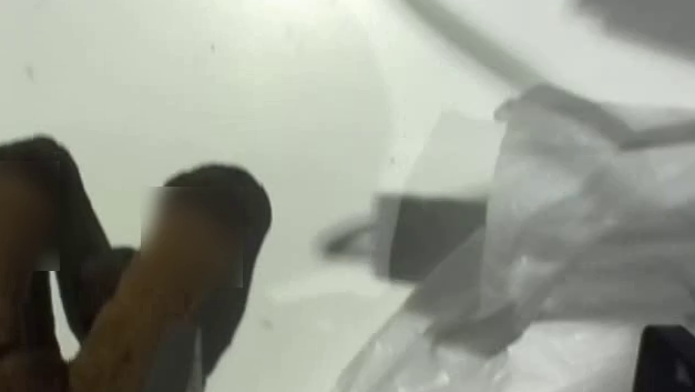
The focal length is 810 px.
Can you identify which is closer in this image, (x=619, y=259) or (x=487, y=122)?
(x=619, y=259)

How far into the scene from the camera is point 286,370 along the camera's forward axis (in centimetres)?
28.8

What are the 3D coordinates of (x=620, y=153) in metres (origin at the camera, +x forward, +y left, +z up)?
(0.204, -0.065, 0.010)

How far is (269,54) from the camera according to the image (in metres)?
0.256

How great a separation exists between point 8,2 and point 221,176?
91 millimetres

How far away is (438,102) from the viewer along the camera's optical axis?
0.252 metres

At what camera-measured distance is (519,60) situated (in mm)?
245

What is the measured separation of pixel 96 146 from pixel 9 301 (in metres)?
0.064

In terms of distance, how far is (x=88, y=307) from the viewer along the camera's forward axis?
10.58 inches

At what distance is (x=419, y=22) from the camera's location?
0.246 meters

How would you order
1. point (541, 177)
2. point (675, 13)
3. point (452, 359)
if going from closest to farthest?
point (541, 177) < point (675, 13) < point (452, 359)

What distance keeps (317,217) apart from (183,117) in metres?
0.055

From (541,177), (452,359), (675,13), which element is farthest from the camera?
(452,359)

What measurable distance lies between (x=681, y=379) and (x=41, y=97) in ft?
0.708

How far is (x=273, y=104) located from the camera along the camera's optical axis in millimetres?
261

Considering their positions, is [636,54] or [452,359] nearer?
[636,54]

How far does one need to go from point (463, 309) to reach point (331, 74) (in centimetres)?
8.3

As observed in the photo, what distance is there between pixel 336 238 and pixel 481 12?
0.083 meters

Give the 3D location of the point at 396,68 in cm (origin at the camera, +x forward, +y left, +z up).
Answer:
(25.1, -1.4, 3.8)

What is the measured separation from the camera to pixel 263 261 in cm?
27.7

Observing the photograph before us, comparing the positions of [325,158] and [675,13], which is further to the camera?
[325,158]

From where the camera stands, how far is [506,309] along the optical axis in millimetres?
220

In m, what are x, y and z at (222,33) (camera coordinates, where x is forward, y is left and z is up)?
(0.256, 0.040, 0.051)
